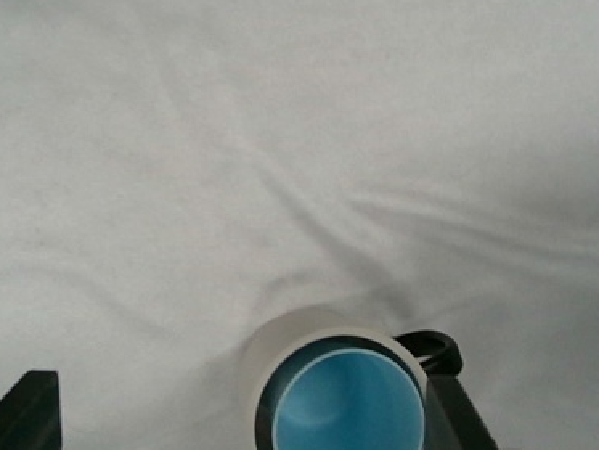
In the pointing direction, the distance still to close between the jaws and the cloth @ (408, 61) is 24.6 centimetres.
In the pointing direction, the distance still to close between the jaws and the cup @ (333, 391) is 16.3 centimetres.
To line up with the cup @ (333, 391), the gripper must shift right.
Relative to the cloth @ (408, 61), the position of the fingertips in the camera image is lower.
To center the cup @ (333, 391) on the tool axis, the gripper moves 3.7 centimetres right and 7.1 centimetres down.
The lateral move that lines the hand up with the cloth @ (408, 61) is 9.1 centimetres right.
